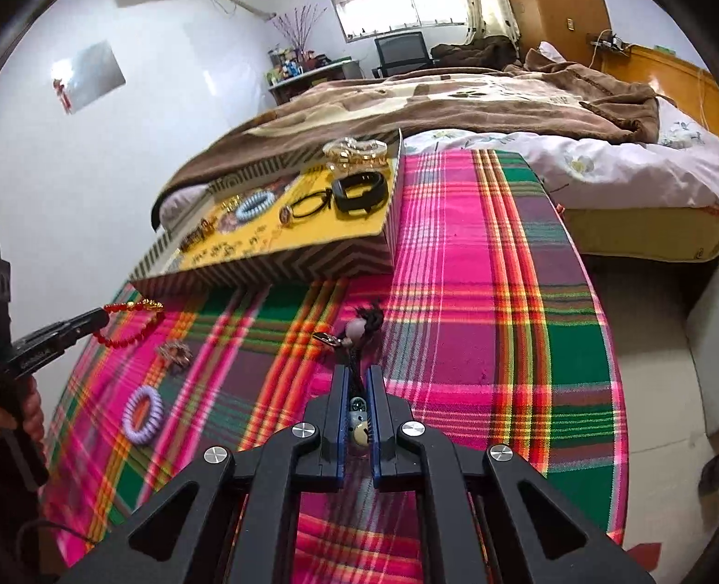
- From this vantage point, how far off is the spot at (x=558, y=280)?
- 15.0 cm.
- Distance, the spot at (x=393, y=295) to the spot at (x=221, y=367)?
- 13.0 cm.
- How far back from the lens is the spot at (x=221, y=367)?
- 17.9 cm.
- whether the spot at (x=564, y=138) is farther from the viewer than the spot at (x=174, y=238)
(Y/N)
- Y.
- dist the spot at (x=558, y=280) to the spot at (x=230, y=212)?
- 39.2 cm.
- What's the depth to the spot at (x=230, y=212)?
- 36.4 cm.
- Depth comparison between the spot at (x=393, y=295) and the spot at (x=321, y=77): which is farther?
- The spot at (x=321, y=77).
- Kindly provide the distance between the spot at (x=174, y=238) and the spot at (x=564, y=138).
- 73.3 cm.
